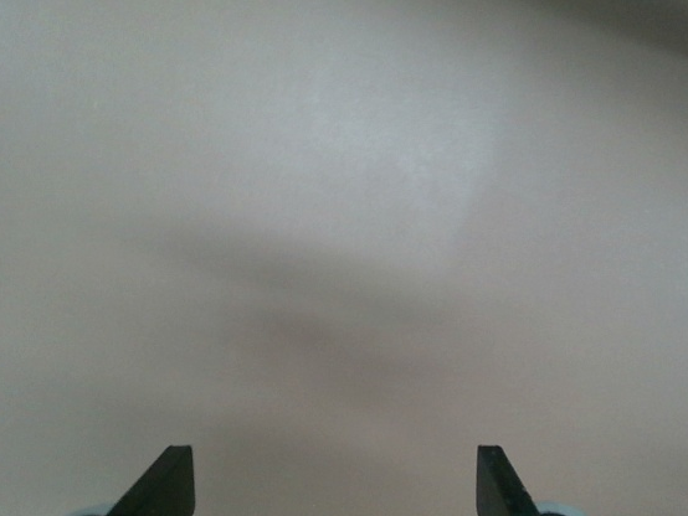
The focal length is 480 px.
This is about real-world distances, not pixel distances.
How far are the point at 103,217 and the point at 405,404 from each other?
1.228 ft

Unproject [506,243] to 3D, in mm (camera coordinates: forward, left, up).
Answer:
(500, -171, 15)

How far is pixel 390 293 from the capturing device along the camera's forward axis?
50.8 cm

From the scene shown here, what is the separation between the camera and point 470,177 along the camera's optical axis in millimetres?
492

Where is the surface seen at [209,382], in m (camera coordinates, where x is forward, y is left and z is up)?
(0.524, 0.146, -0.136)

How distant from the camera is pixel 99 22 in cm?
47.8

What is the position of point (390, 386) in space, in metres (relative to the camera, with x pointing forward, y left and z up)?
(0.522, -0.051, -0.141)

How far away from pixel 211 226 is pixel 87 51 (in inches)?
8.01

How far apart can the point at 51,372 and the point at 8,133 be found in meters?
0.250

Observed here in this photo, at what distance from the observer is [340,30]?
1.558ft

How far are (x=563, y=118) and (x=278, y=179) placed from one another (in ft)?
0.970

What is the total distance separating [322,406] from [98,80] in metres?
0.403

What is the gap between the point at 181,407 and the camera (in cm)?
52.8

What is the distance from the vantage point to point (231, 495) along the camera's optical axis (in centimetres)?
54.1

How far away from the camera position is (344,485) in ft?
1.763

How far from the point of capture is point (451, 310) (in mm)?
510

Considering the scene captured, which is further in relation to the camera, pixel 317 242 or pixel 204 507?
pixel 204 507

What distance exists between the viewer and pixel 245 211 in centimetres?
50.1

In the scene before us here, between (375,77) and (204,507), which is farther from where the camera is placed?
(204,507)

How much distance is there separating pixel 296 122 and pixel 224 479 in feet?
1.307

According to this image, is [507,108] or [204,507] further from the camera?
[204,507]
